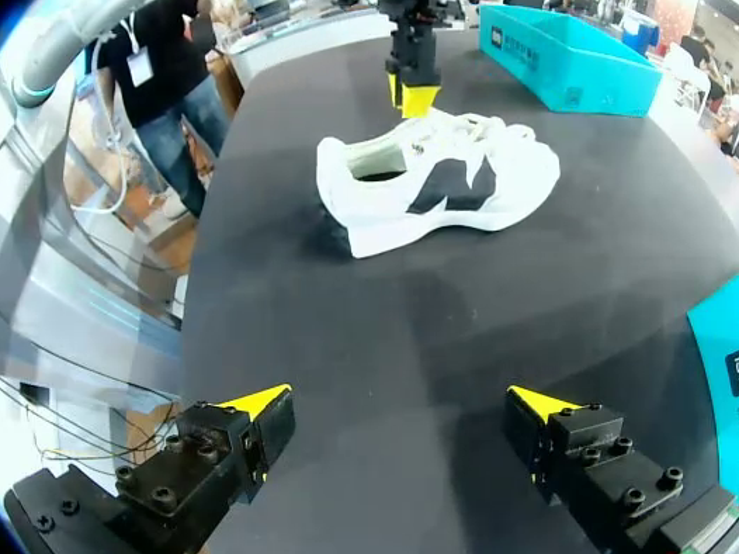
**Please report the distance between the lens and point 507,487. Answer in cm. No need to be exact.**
19 cm.

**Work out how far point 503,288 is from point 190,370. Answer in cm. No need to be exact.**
38 cm.

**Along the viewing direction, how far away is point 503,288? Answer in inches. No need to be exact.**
11 in.

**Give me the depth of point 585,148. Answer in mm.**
353 mm.

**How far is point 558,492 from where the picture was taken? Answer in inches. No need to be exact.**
2 in.

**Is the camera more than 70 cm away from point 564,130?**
No.

